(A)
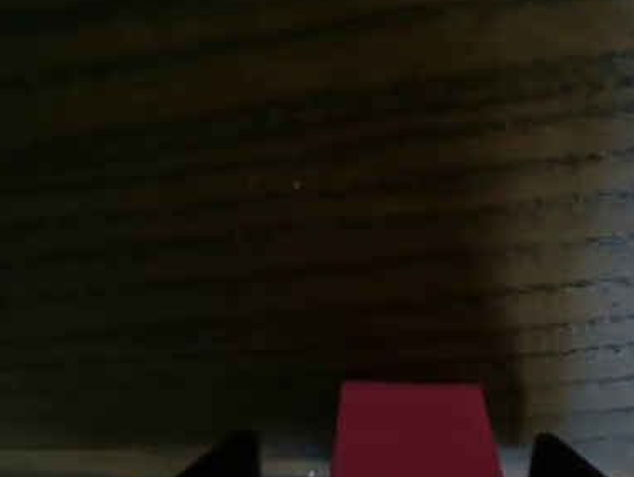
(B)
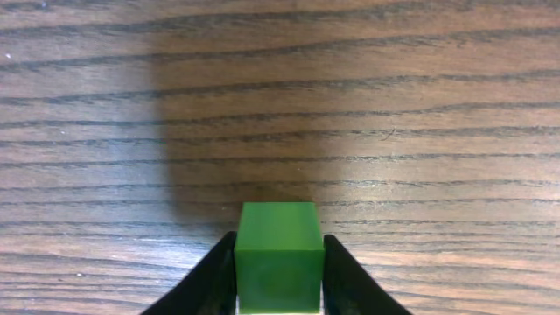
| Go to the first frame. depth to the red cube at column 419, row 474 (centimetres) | 7 |
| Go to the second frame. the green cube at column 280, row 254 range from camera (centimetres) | 8 |
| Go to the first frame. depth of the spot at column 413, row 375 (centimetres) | 9 |
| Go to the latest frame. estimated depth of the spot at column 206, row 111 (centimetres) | 10 |
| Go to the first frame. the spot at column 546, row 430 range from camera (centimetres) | 10 |
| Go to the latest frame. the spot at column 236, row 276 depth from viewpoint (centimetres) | 8 |
